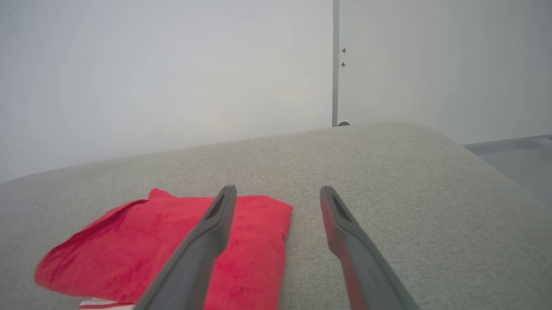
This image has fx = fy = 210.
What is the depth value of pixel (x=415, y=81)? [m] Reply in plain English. From the lens, pixel (x=415, y=81) is about 0.62 m away.
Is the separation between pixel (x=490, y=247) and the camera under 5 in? no
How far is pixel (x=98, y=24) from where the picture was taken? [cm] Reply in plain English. Pixel (x=98, y=24) lies at roughly 50 cm from the camera.
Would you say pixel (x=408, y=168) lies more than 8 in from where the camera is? yes
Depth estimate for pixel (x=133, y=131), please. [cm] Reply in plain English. In camera coordinates, pixel (x=133, y=131) has a depth of 65 cm.
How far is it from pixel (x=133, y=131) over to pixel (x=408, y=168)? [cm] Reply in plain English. As the crow flies, pixel (x=133, y=131) to pixel (x=408, y=168) is 73 cm.
